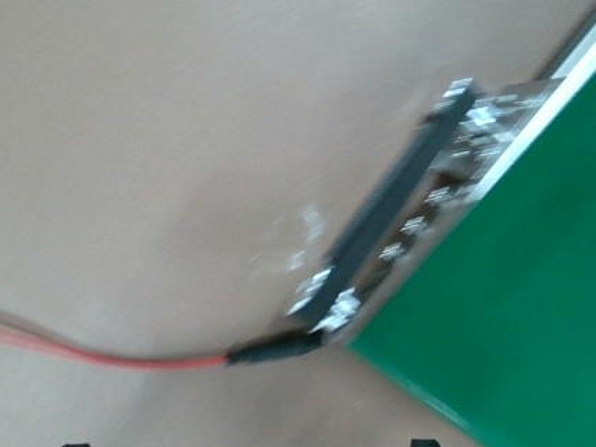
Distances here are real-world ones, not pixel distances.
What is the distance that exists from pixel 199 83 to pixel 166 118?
2.4cm

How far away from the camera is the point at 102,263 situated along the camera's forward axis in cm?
28.3

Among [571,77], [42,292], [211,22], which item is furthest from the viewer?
[42,292]

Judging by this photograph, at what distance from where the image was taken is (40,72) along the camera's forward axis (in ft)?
0.869

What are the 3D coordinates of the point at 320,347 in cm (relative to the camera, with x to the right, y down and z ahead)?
(1.2, 6.8, 29.3)

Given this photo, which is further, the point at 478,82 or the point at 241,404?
the point at 241,404

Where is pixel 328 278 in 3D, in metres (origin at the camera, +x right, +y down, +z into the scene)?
(0.012, 0.022, 0.217)

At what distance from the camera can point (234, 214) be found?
27.9 centimetres

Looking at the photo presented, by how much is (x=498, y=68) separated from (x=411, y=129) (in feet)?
0.163

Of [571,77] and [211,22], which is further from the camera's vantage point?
[211,22]

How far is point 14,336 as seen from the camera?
11.46 inches

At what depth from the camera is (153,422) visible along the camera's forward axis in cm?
30.1

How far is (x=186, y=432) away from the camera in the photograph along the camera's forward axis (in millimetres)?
303

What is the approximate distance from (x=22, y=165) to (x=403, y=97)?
0.195 meters

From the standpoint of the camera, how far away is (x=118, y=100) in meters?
0.268

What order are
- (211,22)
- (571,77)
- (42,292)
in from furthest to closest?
(42,292) → (211,22) → (571,77)

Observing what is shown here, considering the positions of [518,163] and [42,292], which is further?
[42,292]

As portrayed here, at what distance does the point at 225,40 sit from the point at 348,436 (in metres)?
0.223

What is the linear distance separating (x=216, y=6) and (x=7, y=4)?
0.100 metres

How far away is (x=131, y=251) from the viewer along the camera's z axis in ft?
0.926

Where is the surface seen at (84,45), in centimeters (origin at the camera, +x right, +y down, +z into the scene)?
(-10.4, -8.6, 26.3)

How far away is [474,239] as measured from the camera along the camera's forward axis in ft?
0.693

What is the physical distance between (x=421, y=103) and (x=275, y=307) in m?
0.129
